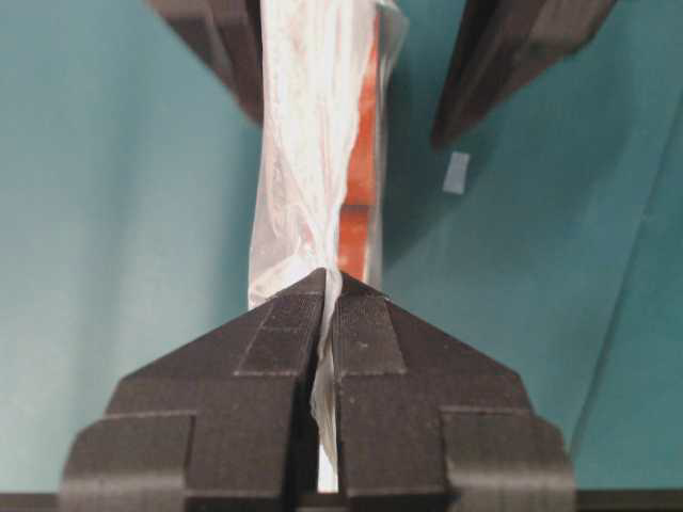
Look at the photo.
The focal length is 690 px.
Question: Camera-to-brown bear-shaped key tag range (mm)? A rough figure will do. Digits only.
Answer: not in this picture

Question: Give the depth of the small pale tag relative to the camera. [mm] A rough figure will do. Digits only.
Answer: 307

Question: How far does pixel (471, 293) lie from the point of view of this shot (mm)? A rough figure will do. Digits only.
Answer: 324

